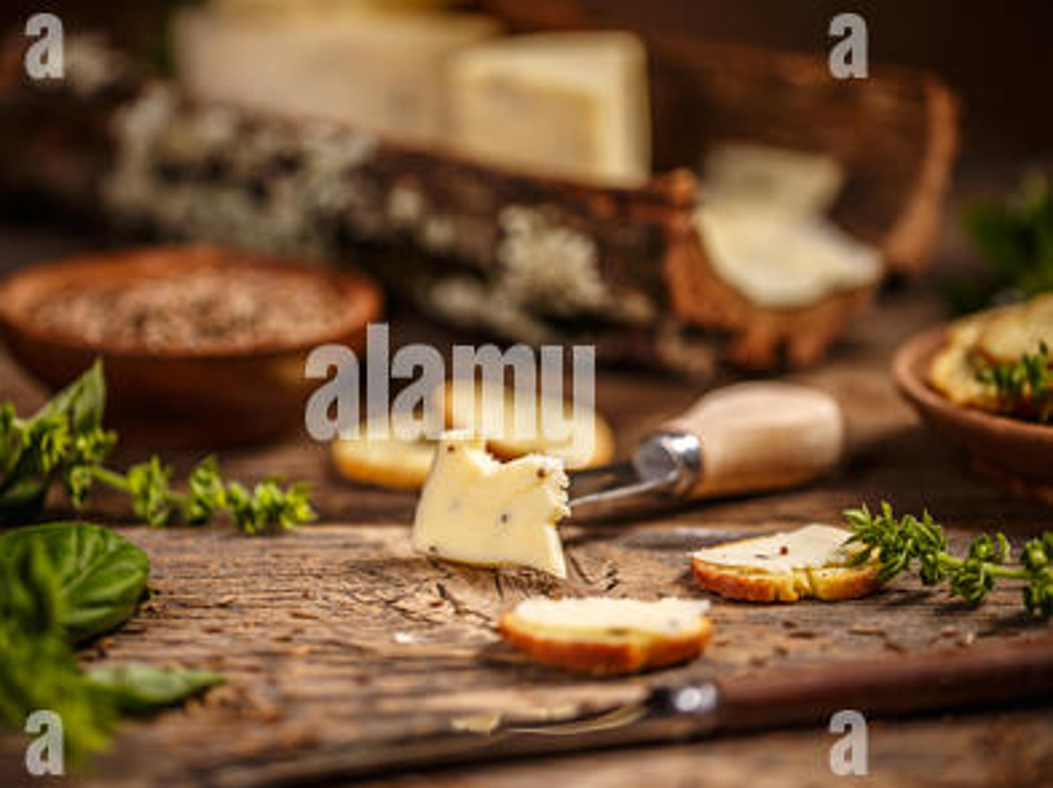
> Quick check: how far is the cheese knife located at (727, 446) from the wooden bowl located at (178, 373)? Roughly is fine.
6 in
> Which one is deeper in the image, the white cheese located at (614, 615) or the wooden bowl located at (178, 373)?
The wooden bowl
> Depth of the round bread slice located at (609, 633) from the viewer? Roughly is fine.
19 in
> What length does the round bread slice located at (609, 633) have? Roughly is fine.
2 in
